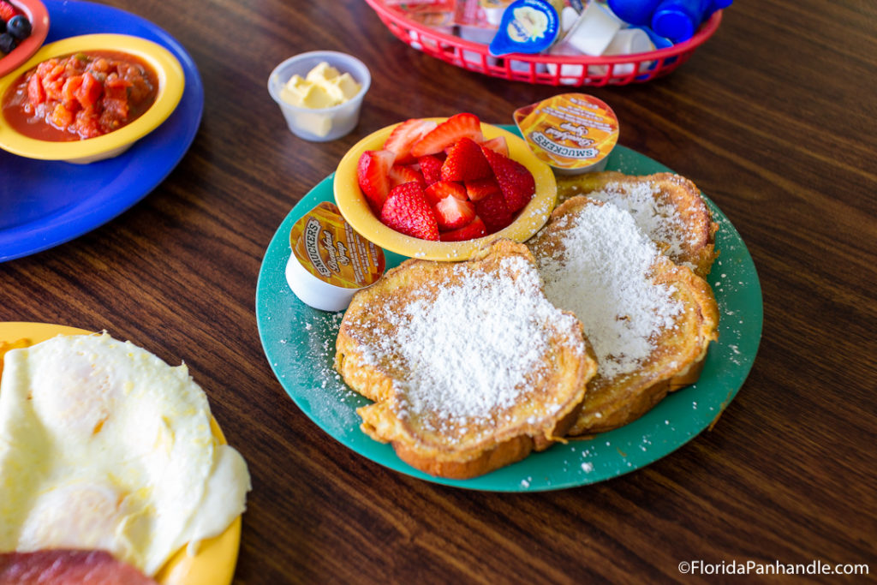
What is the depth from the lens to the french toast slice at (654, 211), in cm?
43.4
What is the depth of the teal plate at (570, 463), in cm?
37.6
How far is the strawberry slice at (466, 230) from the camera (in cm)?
42.3
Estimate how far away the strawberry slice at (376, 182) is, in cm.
43.4
